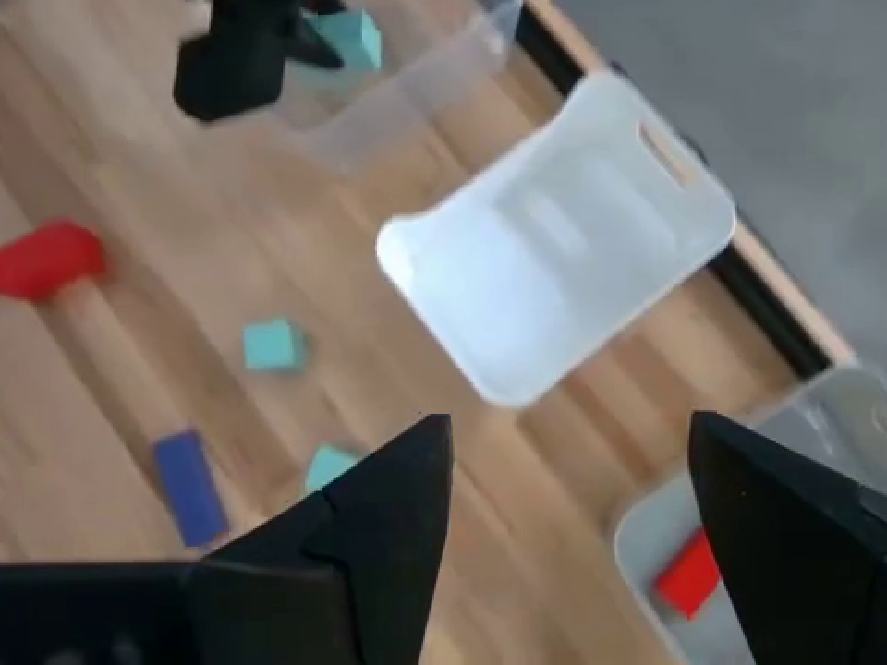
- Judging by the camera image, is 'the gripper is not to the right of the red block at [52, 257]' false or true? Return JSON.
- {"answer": "false"}
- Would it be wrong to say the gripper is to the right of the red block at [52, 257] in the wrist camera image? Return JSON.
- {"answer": "no"}
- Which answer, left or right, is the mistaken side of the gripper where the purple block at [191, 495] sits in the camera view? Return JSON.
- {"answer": "right"}
